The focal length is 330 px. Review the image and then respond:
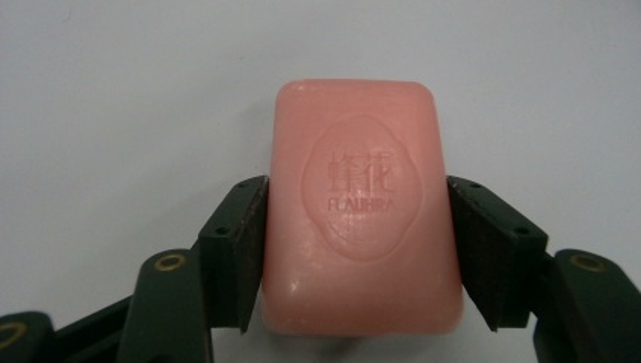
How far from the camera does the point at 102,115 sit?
12.8 cm

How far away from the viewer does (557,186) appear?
0.13 meters

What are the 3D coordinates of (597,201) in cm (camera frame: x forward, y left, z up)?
(12.6, -10.7, -0.8)

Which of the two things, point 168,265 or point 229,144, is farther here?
point 229,144

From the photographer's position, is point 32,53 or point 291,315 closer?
point 291,315

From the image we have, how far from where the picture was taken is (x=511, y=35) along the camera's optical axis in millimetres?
155

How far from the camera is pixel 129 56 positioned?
0.14 meters

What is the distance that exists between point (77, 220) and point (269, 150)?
0.231 ft

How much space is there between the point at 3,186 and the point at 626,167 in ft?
0.78

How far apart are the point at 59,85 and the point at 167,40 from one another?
0.152ft

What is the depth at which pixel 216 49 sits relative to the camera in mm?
143

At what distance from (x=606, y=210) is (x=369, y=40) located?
11.8cm

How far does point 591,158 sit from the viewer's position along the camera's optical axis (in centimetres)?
13.3

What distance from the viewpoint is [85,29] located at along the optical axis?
0.14m

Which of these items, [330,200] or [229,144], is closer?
[330,200]

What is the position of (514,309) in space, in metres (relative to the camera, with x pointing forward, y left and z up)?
(0.069, -0.041, -0.027)

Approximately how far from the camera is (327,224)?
7.7cm

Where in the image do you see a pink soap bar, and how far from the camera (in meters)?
(363, 212), 0.078 meters
